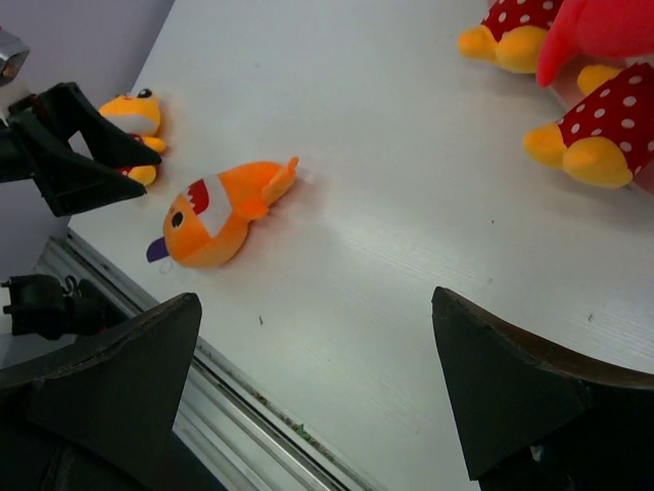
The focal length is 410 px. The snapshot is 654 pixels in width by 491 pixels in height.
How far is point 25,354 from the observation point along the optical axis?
797 mm

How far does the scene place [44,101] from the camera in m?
0.404

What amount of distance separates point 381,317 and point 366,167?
19.0 cm

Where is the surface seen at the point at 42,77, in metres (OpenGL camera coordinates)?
(-0.541, 0.323, -0.754)

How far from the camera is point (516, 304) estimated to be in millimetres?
391

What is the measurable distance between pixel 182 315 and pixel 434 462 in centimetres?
35.7

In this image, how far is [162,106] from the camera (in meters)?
0.768

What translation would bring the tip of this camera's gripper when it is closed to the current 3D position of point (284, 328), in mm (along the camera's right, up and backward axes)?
(-52, -83, -367)

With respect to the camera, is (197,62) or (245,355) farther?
(197,62)

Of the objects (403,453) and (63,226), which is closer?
(403,453)

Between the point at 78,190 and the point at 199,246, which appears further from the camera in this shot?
the point at 199,246

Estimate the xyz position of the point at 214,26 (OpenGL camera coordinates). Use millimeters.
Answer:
(-215, 415, -748)

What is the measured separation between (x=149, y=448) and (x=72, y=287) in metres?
0.804

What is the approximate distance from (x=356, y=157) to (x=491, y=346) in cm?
45.2

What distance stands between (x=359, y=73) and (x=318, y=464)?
0.498m

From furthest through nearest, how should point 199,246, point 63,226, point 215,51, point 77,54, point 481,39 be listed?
point 63,226
point 77,54
point 215,51
point 199,246
point 481,39

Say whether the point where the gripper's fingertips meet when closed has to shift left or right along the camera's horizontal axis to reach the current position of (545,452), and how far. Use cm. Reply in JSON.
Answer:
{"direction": "right", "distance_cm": 4.4}

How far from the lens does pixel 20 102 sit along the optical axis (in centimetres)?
38.6

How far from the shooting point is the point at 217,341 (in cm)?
56.7

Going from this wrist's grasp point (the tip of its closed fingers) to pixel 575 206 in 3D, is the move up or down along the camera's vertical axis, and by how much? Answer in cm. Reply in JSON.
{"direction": "up", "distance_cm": 6.0}

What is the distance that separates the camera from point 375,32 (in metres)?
0.556

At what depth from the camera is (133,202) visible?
2.442 feet

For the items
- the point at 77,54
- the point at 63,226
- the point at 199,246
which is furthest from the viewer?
the point at 63,226

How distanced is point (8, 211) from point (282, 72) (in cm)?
62.1

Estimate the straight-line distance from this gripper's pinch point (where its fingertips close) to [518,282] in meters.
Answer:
0.312

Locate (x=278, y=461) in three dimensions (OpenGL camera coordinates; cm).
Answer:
(-6.0, -25.4, -47.7)

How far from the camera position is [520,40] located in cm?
35.4
